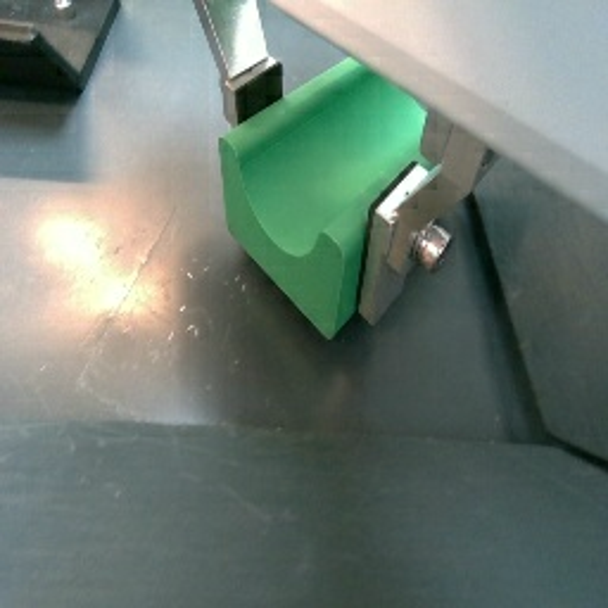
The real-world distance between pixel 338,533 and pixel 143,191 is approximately 14.4 cm.
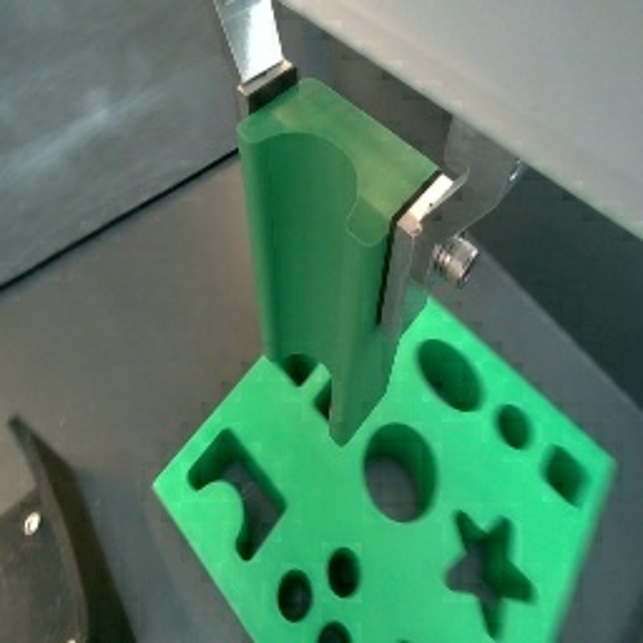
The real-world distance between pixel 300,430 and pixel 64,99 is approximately 34.6 cm.
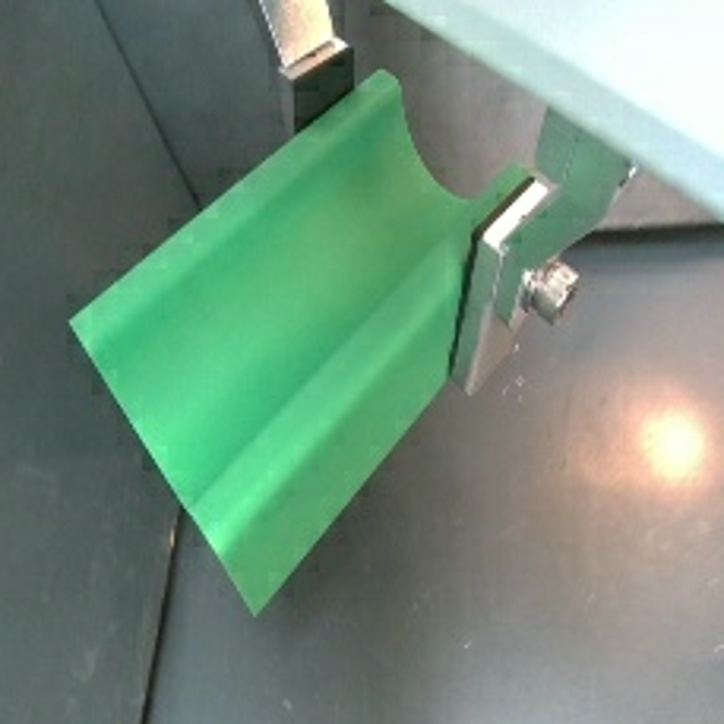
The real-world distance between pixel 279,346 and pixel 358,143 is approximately 5.7 cm.
